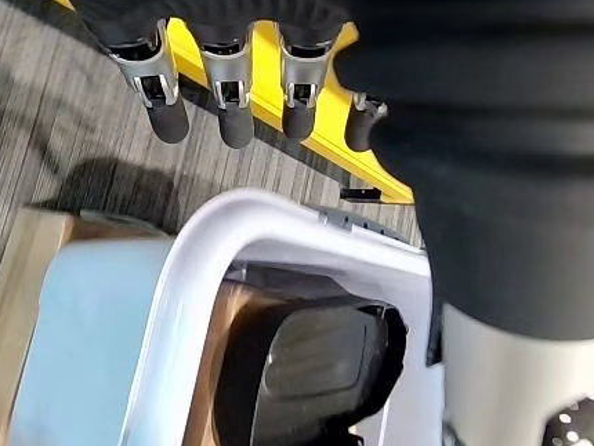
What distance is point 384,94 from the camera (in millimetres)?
64

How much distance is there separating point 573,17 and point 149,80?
12.0 cm

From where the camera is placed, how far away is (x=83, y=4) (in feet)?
0.28

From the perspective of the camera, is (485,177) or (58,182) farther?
(58,182)

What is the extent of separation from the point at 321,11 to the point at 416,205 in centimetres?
4.4

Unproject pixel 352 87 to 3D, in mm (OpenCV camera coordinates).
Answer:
(9, -21, 69)

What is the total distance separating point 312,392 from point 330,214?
16.0cm

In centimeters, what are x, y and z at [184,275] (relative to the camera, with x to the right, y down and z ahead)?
(-4.7, 2.2, 17.5)

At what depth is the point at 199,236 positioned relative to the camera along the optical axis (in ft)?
0.59

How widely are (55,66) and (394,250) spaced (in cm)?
41.0

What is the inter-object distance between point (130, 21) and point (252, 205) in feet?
0.36

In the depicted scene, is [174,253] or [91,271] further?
[91,271]

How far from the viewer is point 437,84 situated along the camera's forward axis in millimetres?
56

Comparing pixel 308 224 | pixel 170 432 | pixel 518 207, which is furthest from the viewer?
pixel 308 224

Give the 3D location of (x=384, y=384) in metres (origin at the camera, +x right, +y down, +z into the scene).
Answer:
(0.083, 0.155, 0.421)

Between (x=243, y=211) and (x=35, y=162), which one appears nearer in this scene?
(x=243, y=211)

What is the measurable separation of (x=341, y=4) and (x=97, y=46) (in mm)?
514

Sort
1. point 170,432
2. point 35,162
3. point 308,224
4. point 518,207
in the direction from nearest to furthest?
point 518,207, point 170,432, point 308,224, point 35,162

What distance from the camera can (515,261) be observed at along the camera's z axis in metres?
0.06

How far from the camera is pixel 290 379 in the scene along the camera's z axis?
31.1 centimetres

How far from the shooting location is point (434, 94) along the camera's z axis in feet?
0.19

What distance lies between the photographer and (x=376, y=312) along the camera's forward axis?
0.39 m

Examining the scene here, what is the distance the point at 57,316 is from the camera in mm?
311
